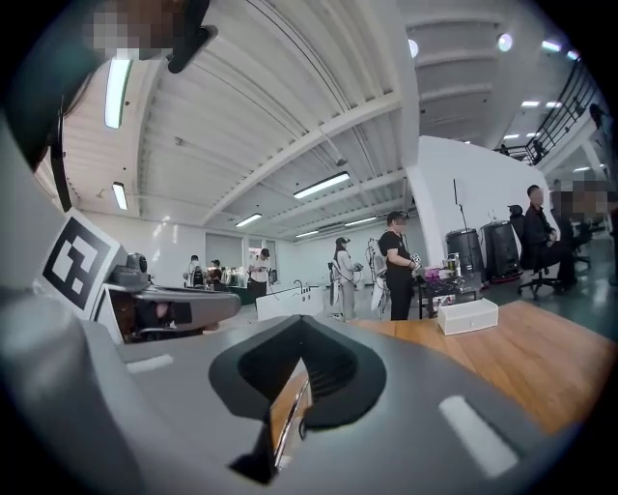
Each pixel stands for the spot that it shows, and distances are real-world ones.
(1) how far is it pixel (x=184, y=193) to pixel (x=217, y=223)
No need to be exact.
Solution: About 1.9 m
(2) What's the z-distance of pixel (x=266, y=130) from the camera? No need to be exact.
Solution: About 1.7 m
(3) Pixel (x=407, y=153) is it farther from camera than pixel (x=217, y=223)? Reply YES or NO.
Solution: NO
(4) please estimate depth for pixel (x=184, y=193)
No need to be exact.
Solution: About 2.8 m
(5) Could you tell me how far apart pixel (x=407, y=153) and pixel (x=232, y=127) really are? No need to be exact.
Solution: About 2.9 m
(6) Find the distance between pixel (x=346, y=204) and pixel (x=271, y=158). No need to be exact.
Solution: About 3.1 m
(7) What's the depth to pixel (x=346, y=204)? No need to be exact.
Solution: About 4.7 m
